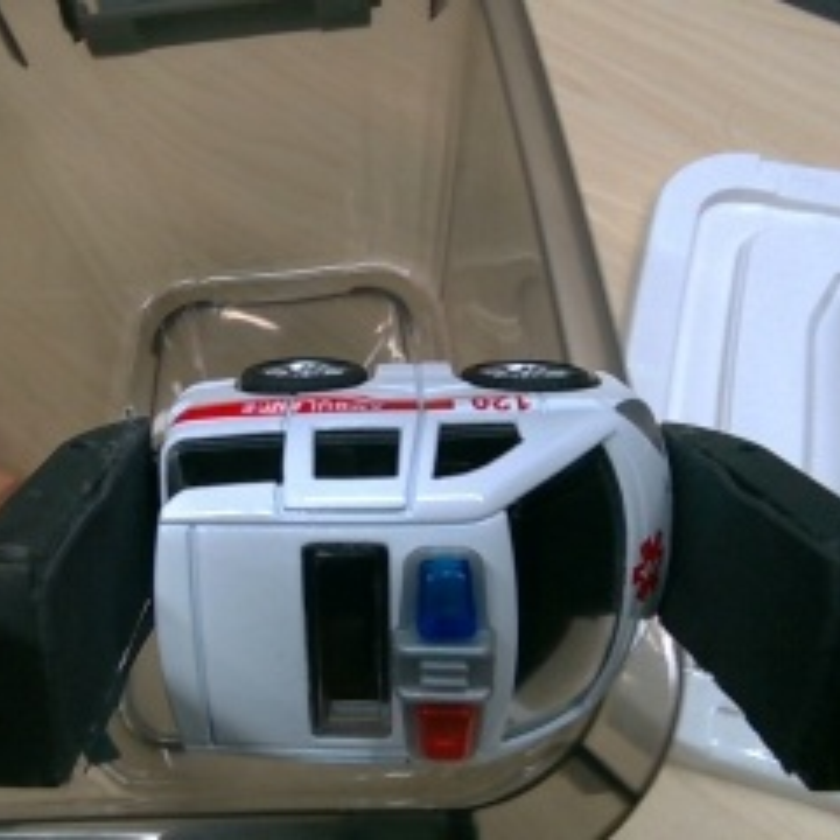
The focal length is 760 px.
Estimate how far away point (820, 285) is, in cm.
28.3
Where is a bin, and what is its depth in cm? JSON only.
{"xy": [250, 183], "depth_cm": 28.4}
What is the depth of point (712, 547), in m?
0.08
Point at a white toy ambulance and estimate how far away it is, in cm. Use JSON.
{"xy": [414, 516], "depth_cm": 7.3}
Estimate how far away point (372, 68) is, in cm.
24.3
